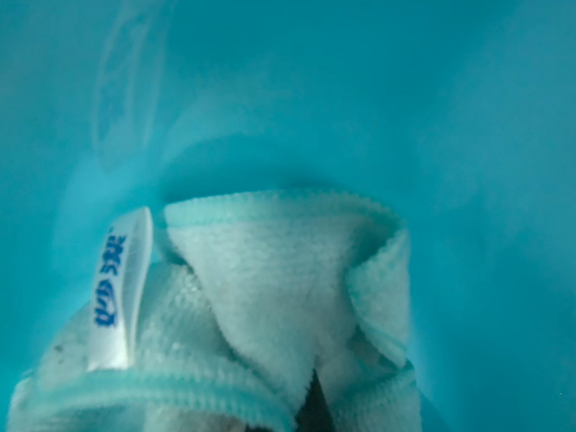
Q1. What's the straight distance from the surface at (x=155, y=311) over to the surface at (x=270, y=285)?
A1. My estimate is 29 millimetres.

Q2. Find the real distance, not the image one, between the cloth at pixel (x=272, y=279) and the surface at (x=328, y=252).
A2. Around 18 millimetres, point to point.

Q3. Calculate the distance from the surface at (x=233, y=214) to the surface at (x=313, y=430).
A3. Best guess: 51 millimetres.

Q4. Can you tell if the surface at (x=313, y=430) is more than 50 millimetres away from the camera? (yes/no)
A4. yes

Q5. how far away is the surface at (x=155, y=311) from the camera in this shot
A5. Somewhere near 69 millimetres.

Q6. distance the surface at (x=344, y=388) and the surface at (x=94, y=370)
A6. I get 65 millimetres.

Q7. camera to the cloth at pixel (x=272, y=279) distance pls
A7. 76 millimetres from the camera.

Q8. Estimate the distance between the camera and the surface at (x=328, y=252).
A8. That's 82 millimetres.

